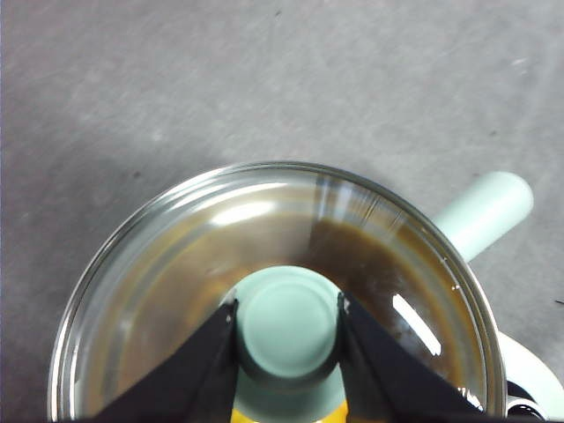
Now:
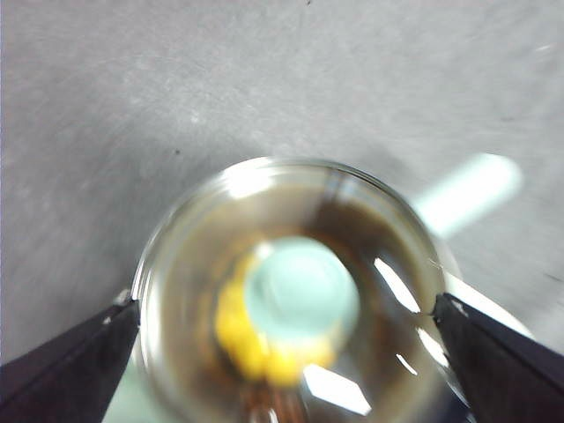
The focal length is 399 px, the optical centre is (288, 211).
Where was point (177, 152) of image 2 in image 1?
[137, 174]
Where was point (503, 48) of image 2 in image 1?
[480, 61]
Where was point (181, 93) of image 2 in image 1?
[140, 109]
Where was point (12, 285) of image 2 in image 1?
out of view
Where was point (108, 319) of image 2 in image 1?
on the gripper
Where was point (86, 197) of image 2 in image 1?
[26, 231]
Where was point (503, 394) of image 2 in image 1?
on the gripper
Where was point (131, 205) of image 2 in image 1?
[82, 239]
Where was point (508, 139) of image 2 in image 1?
[494, 154]
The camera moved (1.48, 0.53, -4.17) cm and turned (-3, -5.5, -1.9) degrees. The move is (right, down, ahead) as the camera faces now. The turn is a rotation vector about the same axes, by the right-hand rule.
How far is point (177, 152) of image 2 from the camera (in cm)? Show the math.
Same point in image 1: (137, 174)
Lens distortion: small
With the camera's turn undone = (137, 174) rotated by (3, 5.5, 1.9) degrees = (180, 150)
Shift in x = 180 - 177 = 3 px, too small to triangulate
Depth by eye: about 38.3 cm
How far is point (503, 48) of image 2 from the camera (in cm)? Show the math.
Same point in image 1: (480, 61)
Lens distortion: small
With the camera's turn undone = (480, 61) rotated by (3, 5.5, 1.9) degrees = (540, 35)
Shift in x = 540 - 503 = 37 px
Pixels from centre = 540 - 288 = 252 px
Depth = (focal length * move right - pixels from centre * move ahead) / shift = (399 * 1.48 - 252 * (-4.17)) / 37 = (590.52 - (-1050.84)) / 37 = 1641.36 / 37 = 44.4 cm
